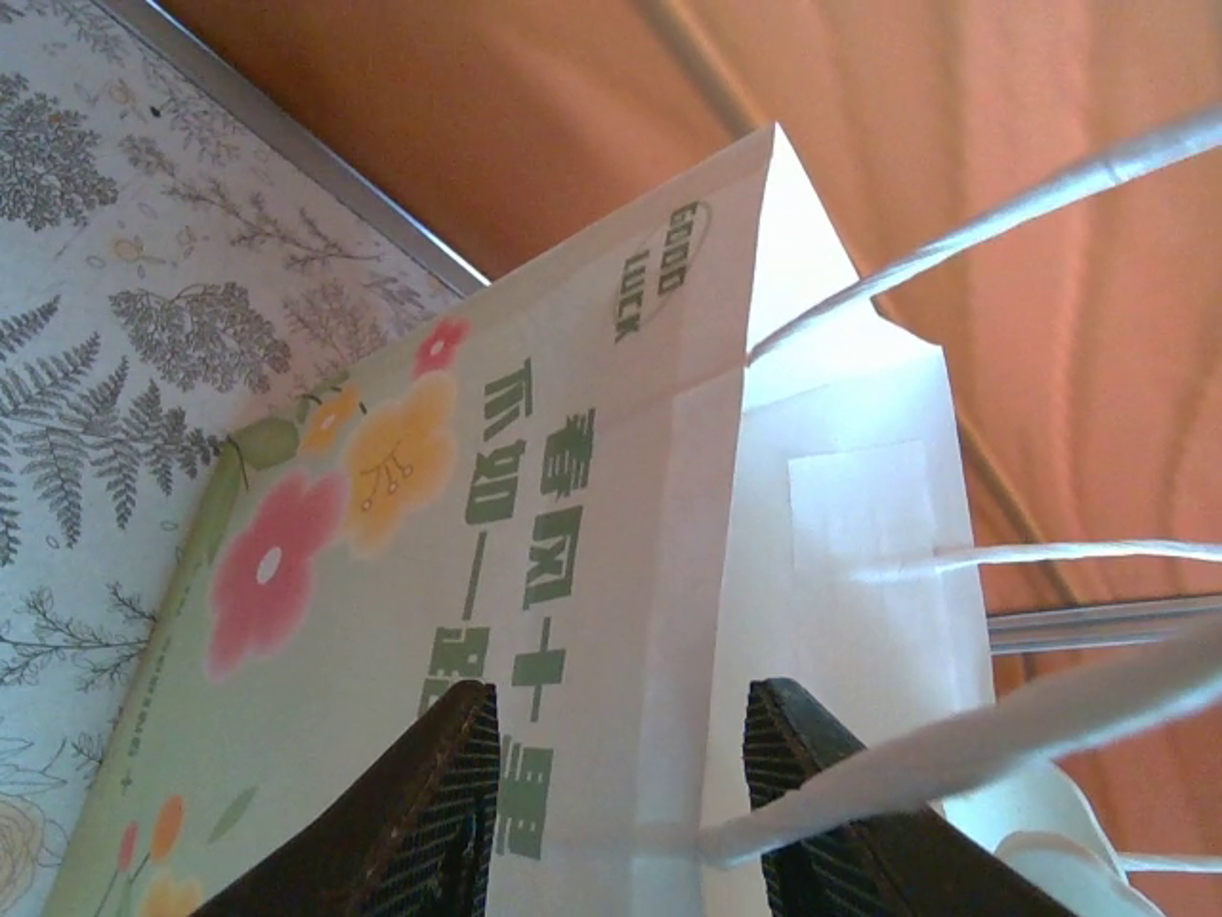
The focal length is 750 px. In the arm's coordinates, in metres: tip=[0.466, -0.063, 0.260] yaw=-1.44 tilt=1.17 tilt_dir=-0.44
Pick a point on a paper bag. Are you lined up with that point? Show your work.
Paper bag: pixel (554, 501)
Going straight down, the gripper lands at: (625, 713)
Gap right in the picture ≈ 0.025 m, ignoring height (the point only appears left of the landing spot because of the viewpoint)
Gap up in the picture ≈ 0.047 m
Picture right, in the arm's axes = (cos(yaw), sin(yaw)) = (cos(-1.44), sin(-1.44)) = (0.130, -0.991)
Picture up, in the arm's axes = (-sin(yaw), cos(yaw)) = (0.991, 0.130)
Move = gap right * picture right + gap up * picture up = 0.025 * (0.130, -0.991) + 0.047 * (0.991, 0.130) = (0.050, -0.019) m
Target = tip + move = (0.466, -0.063) + (0.050, -0.019) = (0.516, -0.082) m
Distance to move = sqrt(0.050^2 + (-0.019)^2) = 0.053 m
Lined up (within 0.02 m)? 0.053 >= 0.02, so no
